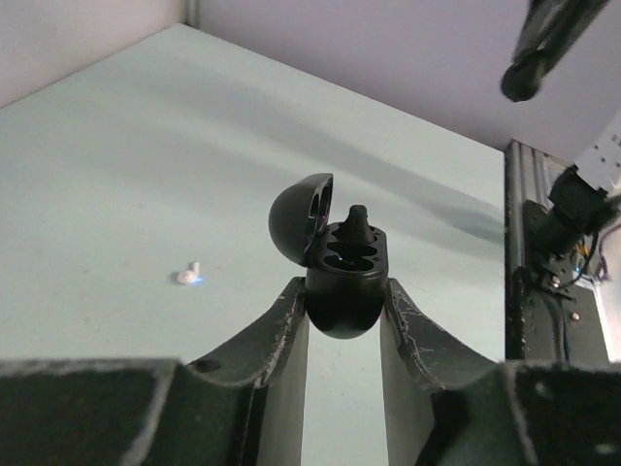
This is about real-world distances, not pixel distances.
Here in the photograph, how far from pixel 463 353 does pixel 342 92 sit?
0.801 m

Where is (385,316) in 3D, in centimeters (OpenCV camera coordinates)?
(2.1, 2.3, 11.3)

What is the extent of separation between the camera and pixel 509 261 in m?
0.590

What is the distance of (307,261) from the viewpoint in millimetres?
123

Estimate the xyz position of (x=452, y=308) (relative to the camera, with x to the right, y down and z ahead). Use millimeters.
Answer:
(177, 93, 503)

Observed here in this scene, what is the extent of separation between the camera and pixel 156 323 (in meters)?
0.417

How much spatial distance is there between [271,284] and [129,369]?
17.40 inches

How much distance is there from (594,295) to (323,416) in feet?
1.465

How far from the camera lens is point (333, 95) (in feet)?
2.642

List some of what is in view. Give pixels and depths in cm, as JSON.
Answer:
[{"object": "black earbud", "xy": [357, 218], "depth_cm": 12.7}, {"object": "black charging case", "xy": [351, 261], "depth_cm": 12.1}]

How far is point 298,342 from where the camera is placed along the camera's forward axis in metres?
0.100

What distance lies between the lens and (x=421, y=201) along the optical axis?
637 mm

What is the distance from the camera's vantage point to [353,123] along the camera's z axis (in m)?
0.751

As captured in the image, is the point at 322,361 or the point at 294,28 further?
the point at 294,28

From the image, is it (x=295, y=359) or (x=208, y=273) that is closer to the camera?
(x=295, y=359)

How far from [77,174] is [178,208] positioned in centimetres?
12.7

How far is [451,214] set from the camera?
0.633 metres

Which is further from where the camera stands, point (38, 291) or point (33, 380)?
point (38, 291)
